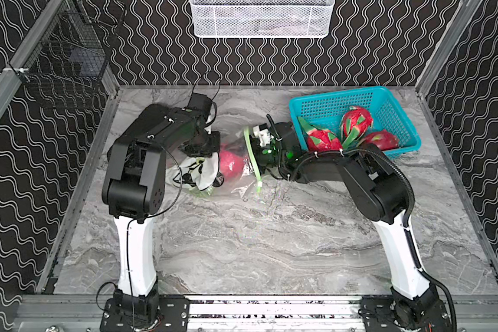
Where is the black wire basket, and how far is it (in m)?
(72, 54), 0.927 m
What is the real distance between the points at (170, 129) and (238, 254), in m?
0.403
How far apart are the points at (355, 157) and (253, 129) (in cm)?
40.7
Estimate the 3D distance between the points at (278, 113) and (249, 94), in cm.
14.0
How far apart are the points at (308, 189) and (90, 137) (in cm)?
75.5
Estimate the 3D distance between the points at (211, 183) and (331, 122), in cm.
48.1
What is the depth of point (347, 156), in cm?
64.7
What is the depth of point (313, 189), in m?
0.971
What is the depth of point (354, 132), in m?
1.020
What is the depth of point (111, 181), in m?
0.564
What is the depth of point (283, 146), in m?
0.837
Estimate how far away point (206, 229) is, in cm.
89.6
